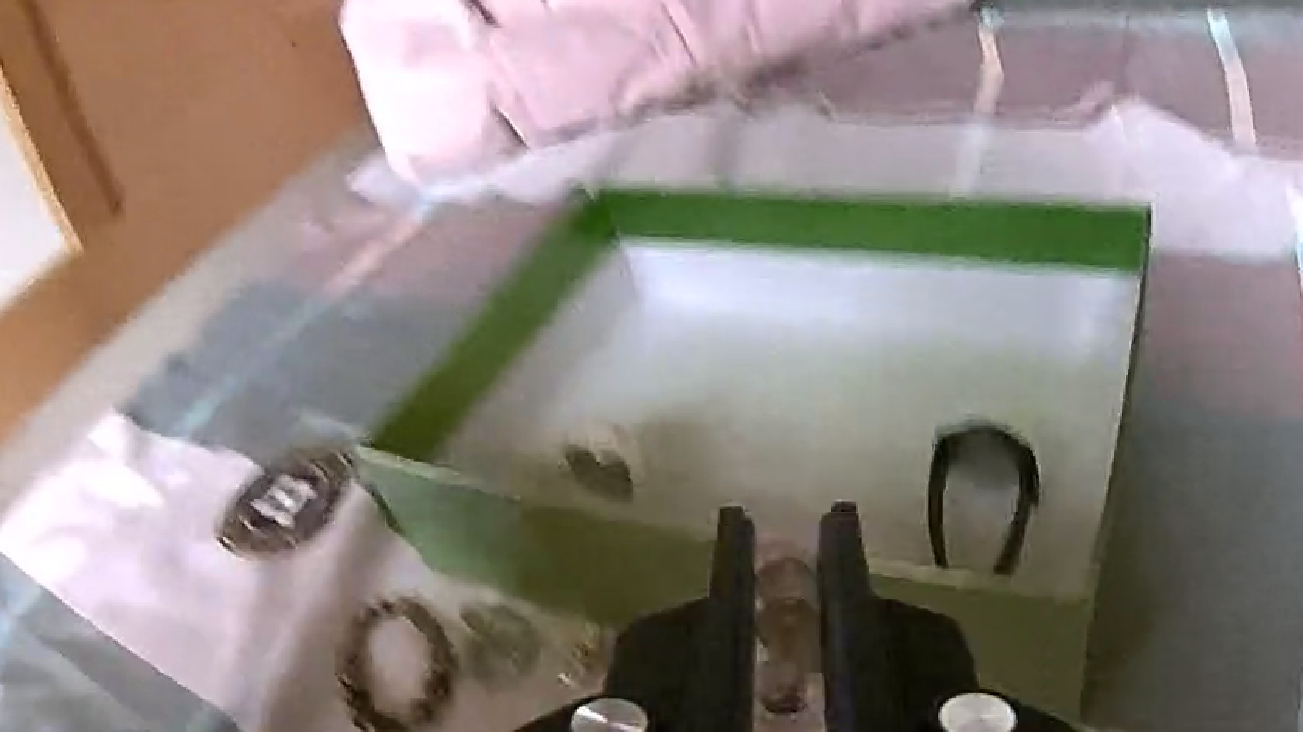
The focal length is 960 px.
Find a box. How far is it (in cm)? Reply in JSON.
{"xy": [776, 357], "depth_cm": 45.9}
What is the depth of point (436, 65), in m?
0.69
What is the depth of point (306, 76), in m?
0.73
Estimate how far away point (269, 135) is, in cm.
69.3
